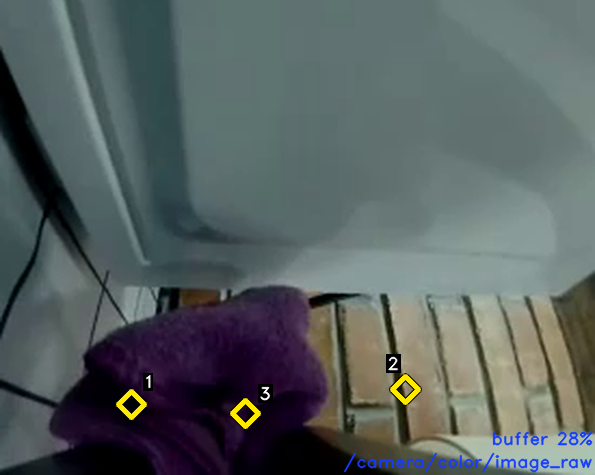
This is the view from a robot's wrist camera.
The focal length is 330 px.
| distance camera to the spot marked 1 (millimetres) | 68 |
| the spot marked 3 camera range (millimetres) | 84 |
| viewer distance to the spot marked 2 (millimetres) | 321 |
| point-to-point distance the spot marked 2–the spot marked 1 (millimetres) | 318 |
